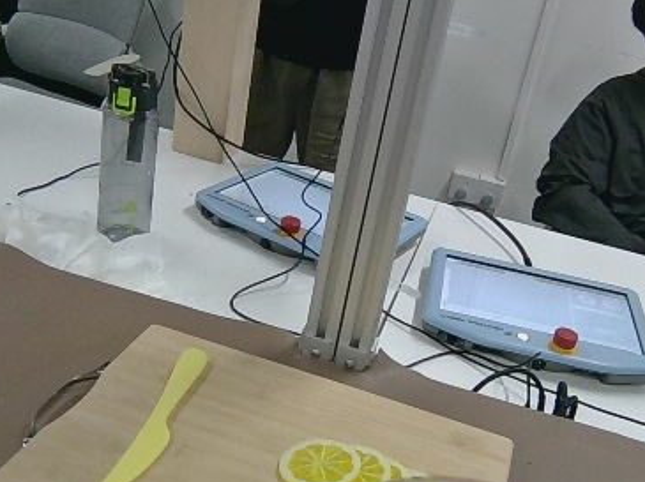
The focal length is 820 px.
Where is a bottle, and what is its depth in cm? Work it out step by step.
Position in the image: (128, 147)
Edges: (123, 238), (133, 67)
Span in the image = √((133 − 123)² + (238 − 67)²) = 171 px
Physical span ≈ 22.4 cm
Distance from the camera = focal length × physical span ÷ span in the image = 820 × 22.4 ÷ 171 = 107.4 cm
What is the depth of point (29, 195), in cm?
116.1
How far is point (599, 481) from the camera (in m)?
0.67
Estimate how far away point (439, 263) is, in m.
1.14
